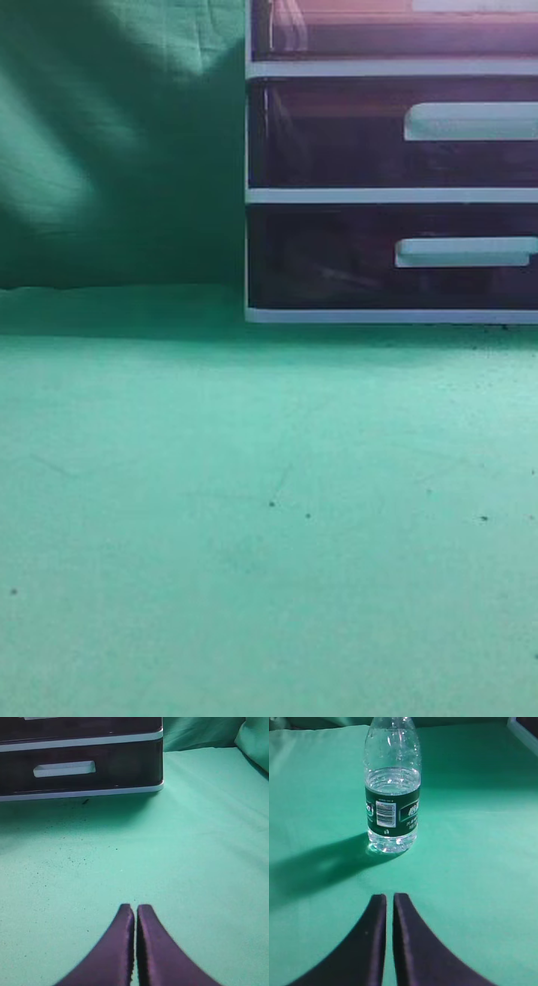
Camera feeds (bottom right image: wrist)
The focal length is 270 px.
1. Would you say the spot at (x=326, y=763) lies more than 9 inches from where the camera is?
yes
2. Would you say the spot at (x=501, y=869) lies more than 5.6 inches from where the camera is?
yes
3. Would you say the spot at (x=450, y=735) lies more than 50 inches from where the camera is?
no
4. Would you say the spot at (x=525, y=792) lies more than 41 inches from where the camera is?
no
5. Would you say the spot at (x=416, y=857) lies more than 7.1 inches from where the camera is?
yes
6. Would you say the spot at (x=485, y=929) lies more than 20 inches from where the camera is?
no
